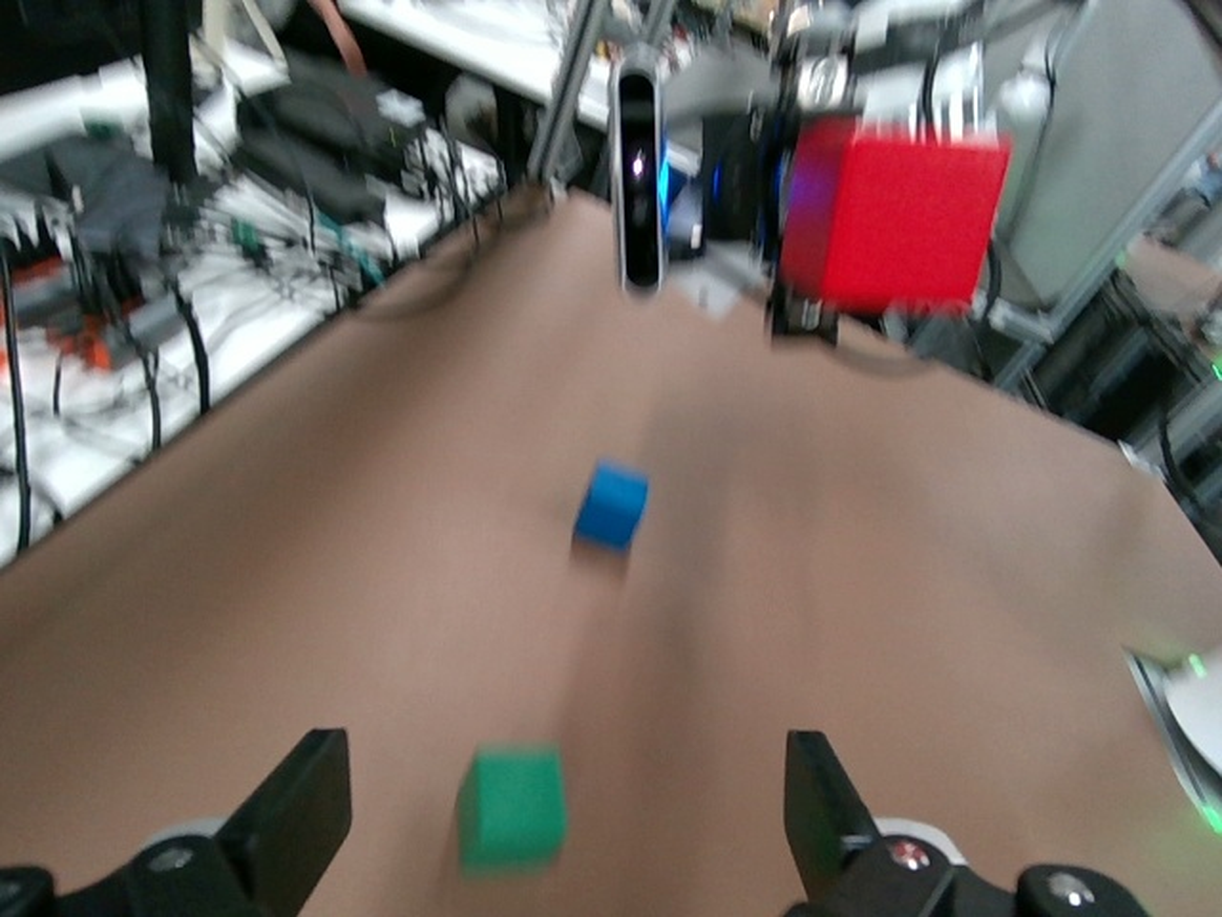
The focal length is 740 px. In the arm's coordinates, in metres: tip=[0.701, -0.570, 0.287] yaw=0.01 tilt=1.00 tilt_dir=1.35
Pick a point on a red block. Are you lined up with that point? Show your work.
Red block: pixel (892, 209)
Going straight down, the gripper lands: below the image
Offset right in the image ≈ 0.069 m
Offset up in the image ≈ 0.141 m
Image right, in the arm's axes = (cos(yaw), sin(yaw)) = (cos(0.01), sin(0.01)) = (1.000, 0.010)
Image up, in the arm's axes = (-sin(yaw), cos(yaw)) = (-0.010, 1.000)
Move = offset right × image right + offset up × image up = 0.069 × (1.000, 0.010) + 0.141 × (-0.010, 1.000) = (0.068, 0.142) m
Target = tip + move = (0.701, -0.570) + (0.068, 0.142) = (0.769, -0.428) m
Length of the move = √(0.068² + 0.142²) = 0.157 m
Lined up (within 0.02 m)? 0.157 ≥ 0.02, so no
